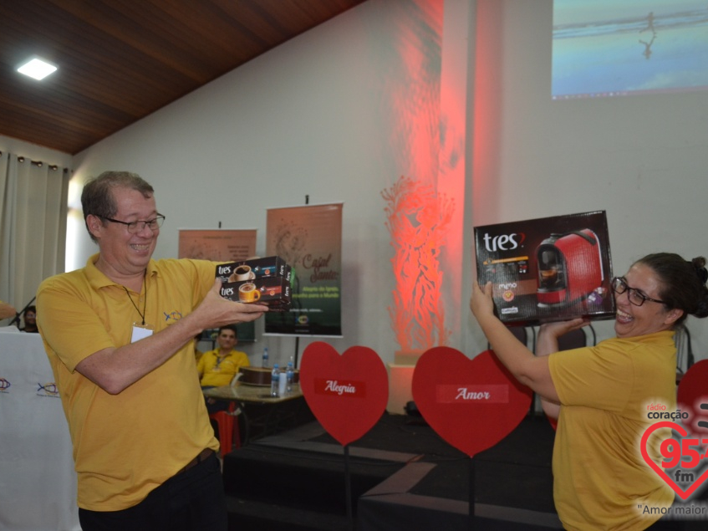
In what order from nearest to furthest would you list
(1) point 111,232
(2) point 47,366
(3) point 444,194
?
(1) point 111,232 < (2) point 47,366 < (3) point 444,194

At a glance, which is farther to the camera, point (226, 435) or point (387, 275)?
point (387, 275)

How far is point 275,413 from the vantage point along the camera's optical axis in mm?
5421

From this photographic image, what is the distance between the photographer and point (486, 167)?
232 inches

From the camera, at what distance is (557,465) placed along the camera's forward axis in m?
1.61

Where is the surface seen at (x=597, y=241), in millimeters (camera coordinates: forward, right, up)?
(1694, 726, 72)

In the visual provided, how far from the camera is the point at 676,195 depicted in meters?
5.12

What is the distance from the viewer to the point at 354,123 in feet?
22.0

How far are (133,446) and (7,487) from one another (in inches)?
88.5

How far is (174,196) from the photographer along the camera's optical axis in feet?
26.4

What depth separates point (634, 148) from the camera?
17.3 feet

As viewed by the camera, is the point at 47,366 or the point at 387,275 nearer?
the point at 47,366

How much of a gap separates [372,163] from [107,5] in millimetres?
3094

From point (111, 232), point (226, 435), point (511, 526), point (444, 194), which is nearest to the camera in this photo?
point (111, 232)

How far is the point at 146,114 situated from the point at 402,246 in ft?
15.0

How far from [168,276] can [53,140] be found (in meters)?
7.78

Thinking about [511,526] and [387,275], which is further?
[387,275]

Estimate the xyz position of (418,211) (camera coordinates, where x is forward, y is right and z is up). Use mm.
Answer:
(5968, 674, 559)

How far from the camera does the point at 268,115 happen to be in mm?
7360

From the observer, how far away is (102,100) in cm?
752

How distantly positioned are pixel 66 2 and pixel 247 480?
4.75 metres

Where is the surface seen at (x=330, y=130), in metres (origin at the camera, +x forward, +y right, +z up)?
(6.88, -0.28, 1.63)

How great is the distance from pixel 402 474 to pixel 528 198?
3482 millimetres
